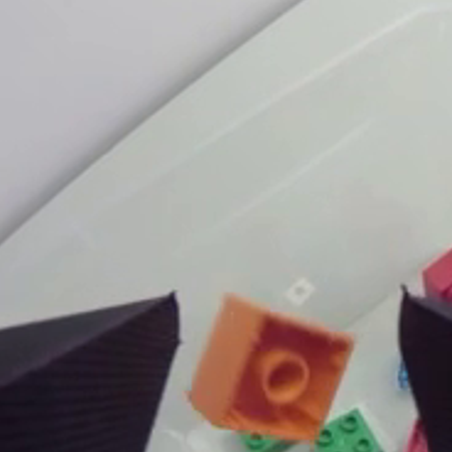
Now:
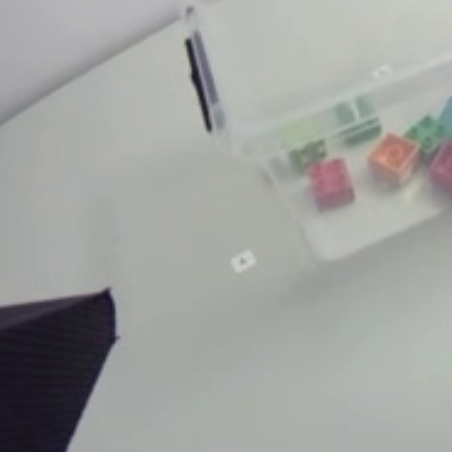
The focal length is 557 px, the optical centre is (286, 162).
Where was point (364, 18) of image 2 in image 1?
[266, 264]
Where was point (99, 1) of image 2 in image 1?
out of view
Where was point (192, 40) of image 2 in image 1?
out of view
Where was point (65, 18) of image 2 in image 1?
out of view
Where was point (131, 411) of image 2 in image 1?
out of view
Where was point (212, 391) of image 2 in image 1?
out of view
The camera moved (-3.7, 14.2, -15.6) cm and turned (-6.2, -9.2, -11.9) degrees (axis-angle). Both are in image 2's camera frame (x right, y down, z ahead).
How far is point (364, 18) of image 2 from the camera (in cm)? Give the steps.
In image 1: (266, 264)
Lens distortion: too large to triangulate
Depth by eye ≈ 44.5 cm
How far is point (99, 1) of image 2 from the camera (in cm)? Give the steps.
In image 1: out of view, so can't triangulate
Depth by eye ≈ 64.2 cm
